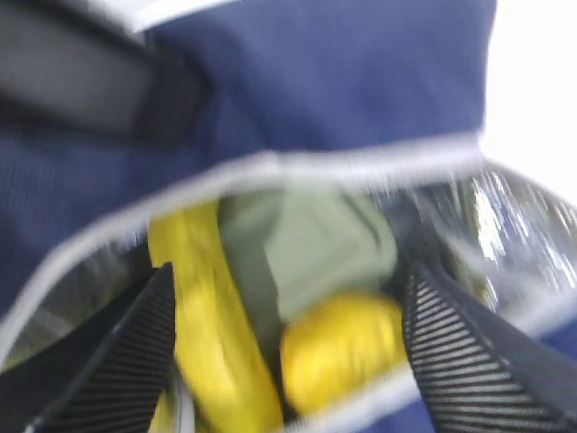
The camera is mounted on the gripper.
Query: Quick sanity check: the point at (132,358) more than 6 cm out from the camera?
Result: Yes.
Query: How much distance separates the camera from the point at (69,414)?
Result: 2.6 in.
